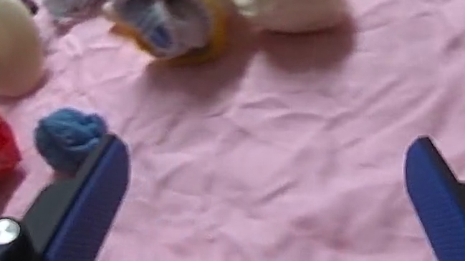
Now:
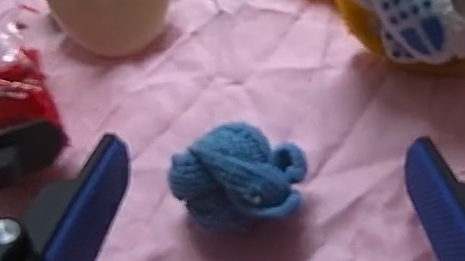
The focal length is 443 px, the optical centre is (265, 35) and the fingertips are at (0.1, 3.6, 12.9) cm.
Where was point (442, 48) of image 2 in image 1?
[171, 42]
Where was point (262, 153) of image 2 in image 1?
[74, 117]
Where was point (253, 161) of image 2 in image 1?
[67, 120]
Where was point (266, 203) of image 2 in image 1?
[76, 143]
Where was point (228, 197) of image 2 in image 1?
[57, 142]
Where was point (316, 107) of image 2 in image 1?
[123, 98]
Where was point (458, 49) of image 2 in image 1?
[190, 41]
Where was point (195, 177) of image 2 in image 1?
[42, 135]
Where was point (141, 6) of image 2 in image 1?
[27, 62]
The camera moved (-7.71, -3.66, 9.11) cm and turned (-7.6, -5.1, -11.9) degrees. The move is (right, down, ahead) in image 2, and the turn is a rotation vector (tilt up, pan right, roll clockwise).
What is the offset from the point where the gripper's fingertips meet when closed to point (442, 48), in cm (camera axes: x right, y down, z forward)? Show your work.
Match in image 1: (171, 42)
Lens distortion: large, but it has little effect on this depth
With the camera's turn undone = (171, 42) rotated by (7.6, 5.1, 11.9) degrees = (217, -32)
Shift in x = 217 − 442 = -225 px
Pixels from centre = 217 − 265 = -48 px
Depth = (focal length × move right − pixels from centre × move ahead) ÷ shift = (443 × (-7.71) − (-48) × 9.11) ÷ (-225) = (-3415.53 − (-437.28)) ÷ (-225) = -2978.25 ÷ (-225) = 13.2 cm
Right of the camera ≈ 5.6 cm
Down from the camera ≈ 0.4 cm
Offset = (right, down, depth) − fingertips = (5.6, 0.4, 13.2) − (0.1, 3.6, 12.9) = (5.5, -3.2, 0.3) cm
Would closing now pinch that exact spot? no
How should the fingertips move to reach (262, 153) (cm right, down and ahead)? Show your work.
Match in image 1: (74, 117)
Lens distortion: too large to triangulate
Estimated depth ≈ 11.8 cm
Right of the camera = (x − centre x) × depth ÷ focal length = (262 − 265) × 11.8 ÷ 443 = -0.1 cm
Down from the camera = (y − centre y) × depth ÷ focal length = (153 − 35) × 11.8 ÷ 443 = 3.1 cm
Offset = (right, down, depth) − fingertips = (-0.1, 3.1, 11.8) − (0.1, 3.6, 12.9) = (-0.2, -0.5, -1.1) cm
Would closing now pinch that exact spot? yes
